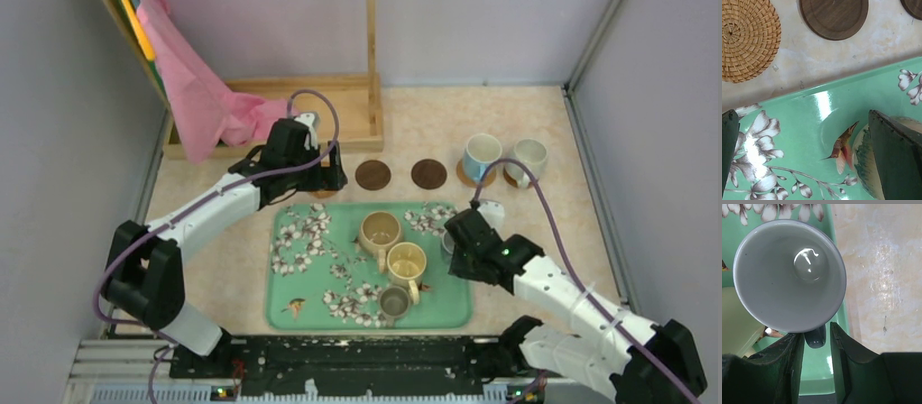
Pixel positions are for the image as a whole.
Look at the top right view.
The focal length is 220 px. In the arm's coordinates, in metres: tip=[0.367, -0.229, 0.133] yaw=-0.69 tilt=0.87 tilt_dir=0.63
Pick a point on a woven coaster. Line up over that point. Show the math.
Woven coaster: at (727, 29)
Spot straight below the gripper: (777, 101)
Offset right in the picture ~ -0.053 m
Offset up in the picture ~ 0.077 m
Picture right, in the arm's axes = (cos(yaw), sin(yaw)) = (cos(-0.69), sin(-0.69)) = (0.771, -0.637)
Picture up, in the arm's axes = (-sin(yaw), cos(yaw)) = (0.637, 0.771)
Move = offset right * picture right + offset up * picture up = -0.053 * (0.771, -0.637) + 0.077 * (0.637, 0.771) = (0.008, 0.093) m
Target = tip + move = (0.367, -0.229) + (0.008, 0.093) = (0.375, -0.136) m
Distance to move = sqrt(0.008**2 + 0.093**2) = 0.093 m
Lined up already (within 0.02 m)? 0.093 >= 0.02, so no
